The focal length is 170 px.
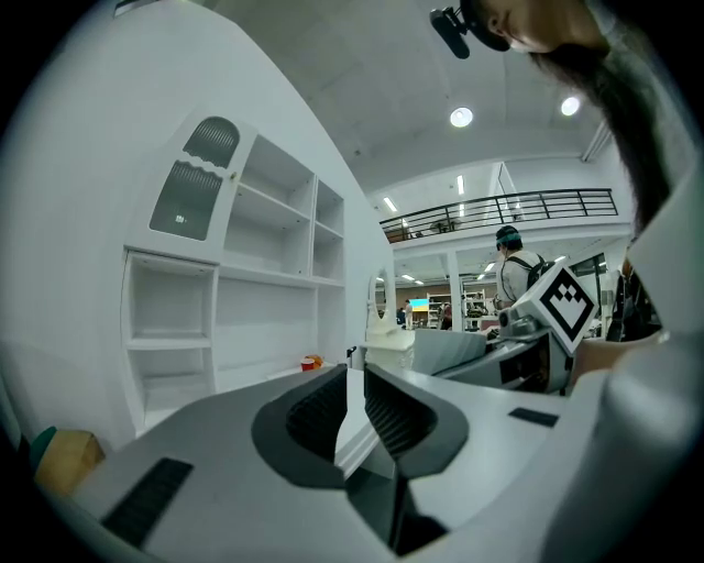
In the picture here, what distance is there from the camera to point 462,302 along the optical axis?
133.75 inches

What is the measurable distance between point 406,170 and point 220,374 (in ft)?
19.137

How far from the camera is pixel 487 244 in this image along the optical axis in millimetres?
3129

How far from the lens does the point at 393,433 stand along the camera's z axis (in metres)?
0.069

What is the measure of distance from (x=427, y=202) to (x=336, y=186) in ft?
17.256

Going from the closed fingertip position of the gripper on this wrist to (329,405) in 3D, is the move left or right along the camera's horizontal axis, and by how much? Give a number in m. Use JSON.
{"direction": "left", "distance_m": 0.022}

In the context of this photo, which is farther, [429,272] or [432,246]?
[429,272]

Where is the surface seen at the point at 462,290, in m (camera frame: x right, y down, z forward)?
(2.543, 0.199, 3.441)

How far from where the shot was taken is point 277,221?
814 millimetres

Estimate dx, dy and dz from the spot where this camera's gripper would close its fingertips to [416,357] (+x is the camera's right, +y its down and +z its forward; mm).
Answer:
(55, 22, 40)

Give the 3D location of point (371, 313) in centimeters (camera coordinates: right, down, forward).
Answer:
(19.9, 33.9, 174.7)

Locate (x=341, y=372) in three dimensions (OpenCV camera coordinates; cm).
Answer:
(-0.7, 5.7, 9.8)

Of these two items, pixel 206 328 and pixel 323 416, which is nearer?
pixel 323 416

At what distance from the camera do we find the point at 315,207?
0.853m

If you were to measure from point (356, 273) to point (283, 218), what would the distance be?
0.970 m

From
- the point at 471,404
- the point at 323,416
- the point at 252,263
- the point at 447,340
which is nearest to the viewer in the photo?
the point at 471,404

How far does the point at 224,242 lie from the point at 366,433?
3.163ft

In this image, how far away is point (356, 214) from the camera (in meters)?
1.780

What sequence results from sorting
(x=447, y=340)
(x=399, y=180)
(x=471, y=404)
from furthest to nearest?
(x=399, y=180) > (x=447, y=340) > (x=471, y=404)

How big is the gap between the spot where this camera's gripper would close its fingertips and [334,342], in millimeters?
976

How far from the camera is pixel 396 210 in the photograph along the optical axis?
19.344ft

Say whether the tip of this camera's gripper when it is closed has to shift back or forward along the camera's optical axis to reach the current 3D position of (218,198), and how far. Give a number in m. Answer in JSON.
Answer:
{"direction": "forward", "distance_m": 0.323}

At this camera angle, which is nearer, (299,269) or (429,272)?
(299,269)

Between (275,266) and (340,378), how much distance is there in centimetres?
91.4

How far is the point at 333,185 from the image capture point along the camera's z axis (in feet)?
4.737

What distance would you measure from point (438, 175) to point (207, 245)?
5849 mm

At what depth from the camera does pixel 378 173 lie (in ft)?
15.501
